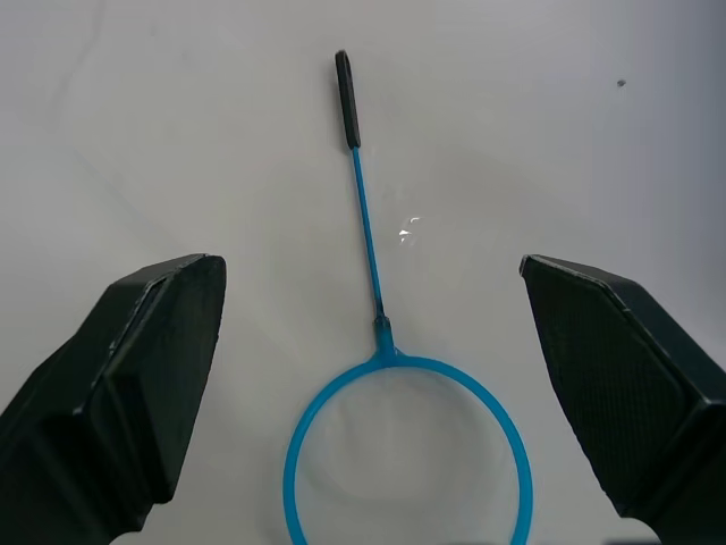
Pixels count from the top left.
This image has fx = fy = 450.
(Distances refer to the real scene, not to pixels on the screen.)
- Distance between the spot at (403, 433) and the spot at (365, 267) please
- Around 5.1 cm
- Which one's nearer, the spot at (631, 446) or the spot at (348, 327)?
- The spot at (631, 446)
- Is the spot at (403, 433) or is the spot at (665, 457) the farther one from the camera?
- The spot at (403, 433)
- What's the camera depth reading for the spot at (365, 267)?
- Around 13.9 cm
- At what distance from the camera does the spot at (471, 449) appear?
- Around 12.2 cm
